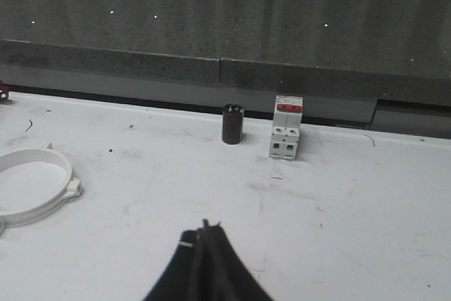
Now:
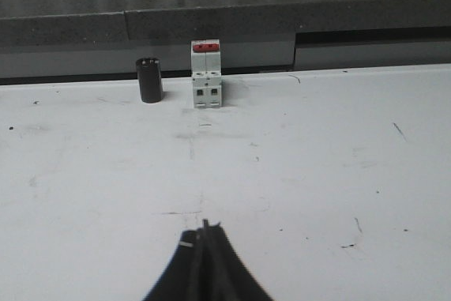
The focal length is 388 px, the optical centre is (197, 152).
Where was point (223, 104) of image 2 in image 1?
[296, 158]
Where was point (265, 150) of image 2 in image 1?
[330, 217]
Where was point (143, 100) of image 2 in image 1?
[223, 140]
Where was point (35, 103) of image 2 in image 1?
[131, 126]
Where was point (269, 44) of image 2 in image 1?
[350, 102]
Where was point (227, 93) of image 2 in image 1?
[301, 146]
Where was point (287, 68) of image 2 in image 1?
[363, 125]
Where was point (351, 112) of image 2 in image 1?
[419, 190]
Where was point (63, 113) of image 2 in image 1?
[153, 142]
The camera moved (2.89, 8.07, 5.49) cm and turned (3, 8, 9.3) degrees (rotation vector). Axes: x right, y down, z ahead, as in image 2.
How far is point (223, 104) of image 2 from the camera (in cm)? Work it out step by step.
Match in image 1: (296, 158)
Lens distortion: small
Corrected for the turn = (296, 158) rotated by (-3, -8, -9.3) degrees = (242, 167)
Parallax in y = 167 - 104 = 63 px
Pixels from centre = 167 - 152 = 15 px
Depth = (focal length * move down - pixels from centre * move ahead) / parallax = (388 * 8.07 - 15 * 5.49) / 63 = (3131.16 - 82.35) / 63 = 3048.81 / 63 = 48.4 cm
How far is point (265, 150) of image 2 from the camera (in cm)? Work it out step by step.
Match in image 1: (330, 217)
Lens distortion: small
Corrected for the turn = (330, 217) rotated by (-3, -8, -9.3) degrees = (283, 218)
Parallax in y = 218 - 150 = 68 px
Pixels from centre = 218 - 152 = 66 px
Depth = (focal length * move down - pixels from centre * move ahead) / parallax = (388 * 8.07 - 66 * 5.49) / 68 = (3131.16 - 362.34) / 68 = 2768.82 / 68 = 40.7 cm
